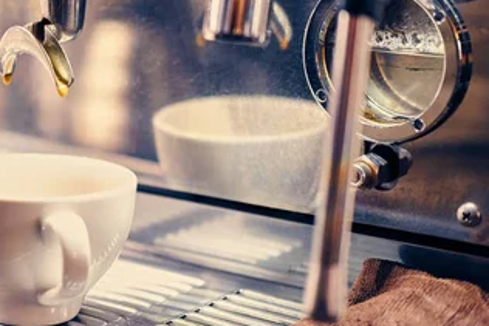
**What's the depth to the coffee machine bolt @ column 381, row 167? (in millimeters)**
808 mm

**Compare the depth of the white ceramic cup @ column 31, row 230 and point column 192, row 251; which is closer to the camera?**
the white ceramic cup @ column 31, row 230

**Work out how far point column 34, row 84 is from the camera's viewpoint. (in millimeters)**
954 mm

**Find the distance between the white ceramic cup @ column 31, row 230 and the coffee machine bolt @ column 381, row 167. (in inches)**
6.0 in

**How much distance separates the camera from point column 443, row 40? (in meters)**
0.788 m

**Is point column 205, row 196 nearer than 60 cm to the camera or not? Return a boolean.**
false

